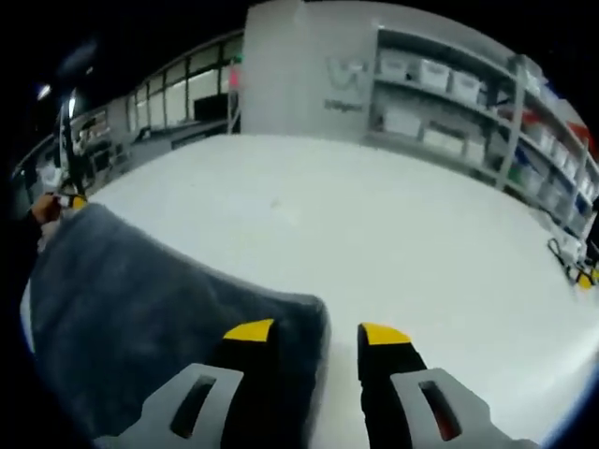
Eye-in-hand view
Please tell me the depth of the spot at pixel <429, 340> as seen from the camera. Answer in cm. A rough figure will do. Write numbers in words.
thirteen centimetres
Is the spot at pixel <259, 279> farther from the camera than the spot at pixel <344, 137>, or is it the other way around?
the spot at pixel <344, 137>
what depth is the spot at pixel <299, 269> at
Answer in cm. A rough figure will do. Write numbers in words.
nineteen centimetres
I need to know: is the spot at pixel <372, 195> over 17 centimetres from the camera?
yes
